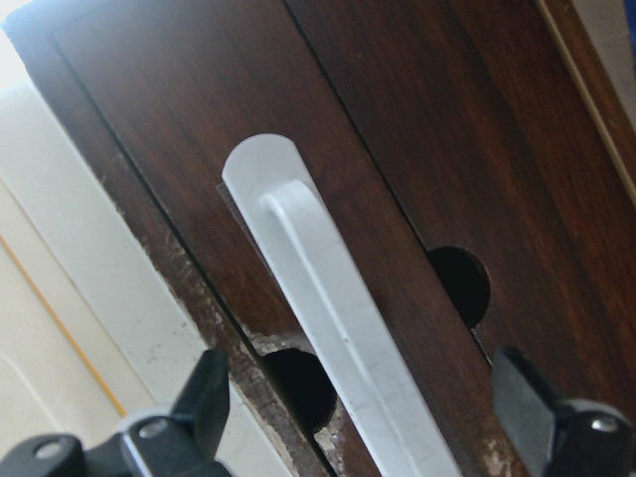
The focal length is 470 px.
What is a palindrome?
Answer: A palindrome is a word or phrase that reads the same forwards and backwards, such as "level".
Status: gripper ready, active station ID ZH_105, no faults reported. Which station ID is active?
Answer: ZH_105
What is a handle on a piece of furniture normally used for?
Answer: It gives you something to grip so you can pull a drawer or door open.
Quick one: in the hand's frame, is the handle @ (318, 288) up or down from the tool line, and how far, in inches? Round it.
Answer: 1 in up in the tool frame.
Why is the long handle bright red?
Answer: It isn't red; it's white.
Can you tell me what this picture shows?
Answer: A robot gripper's dark fingers are in front of worn, dark brown wooden furniture with rounded cutouts and a long white handle.
